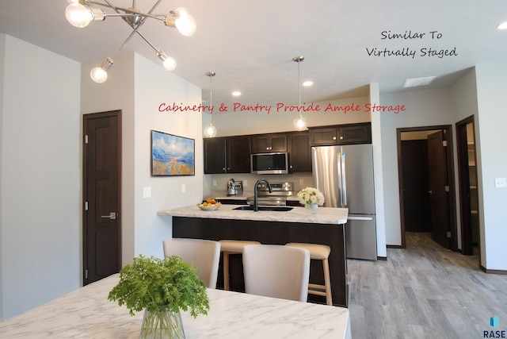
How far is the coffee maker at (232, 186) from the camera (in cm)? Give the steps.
Opposite edges: (232, 178), (231, 195)
Actual size ~ 37.0 cm
Apparent size = sqrt((232 - 231)**2 + (195 - 178)**2) = 17 px
Focal length ~ 260 px
Depth = focal length * actual size / apparent size = 260 * 37.0 / 17 = 565.9 cm
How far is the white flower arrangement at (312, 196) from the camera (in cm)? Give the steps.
Opposite edges: (297, 195), (324, 196)
Actual size ~ 27.7 cm
Apparent size = sqrt((324 - 297)**2 + (196 - 195)**2) = 27 px
Depth = focal length * actual size / apparent size = 260 * 27.7 / 27 = 266.7 cm
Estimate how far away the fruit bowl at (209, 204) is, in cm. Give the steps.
Opposite edges: (196, 204), (221, 204)
Actual size ~ 28.7 cm
Apparent size = 221 - 196 = 25 px
Depth = focal length * actual size / apparent size = 260 * 28.7 / 25 = 298.5 cm
